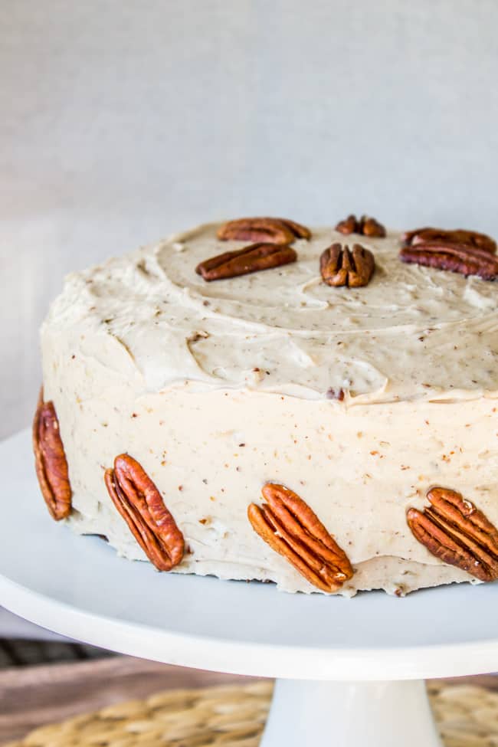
Prompt: How much does the pecan half at [51, 460] measure along its longest side, in cm?
Response: It's 3 centimetres long.

Prompt: Depth estimate for the pecan half at [51, 460], please. I need it in cm.
Response: Maybe 38 centimetres.

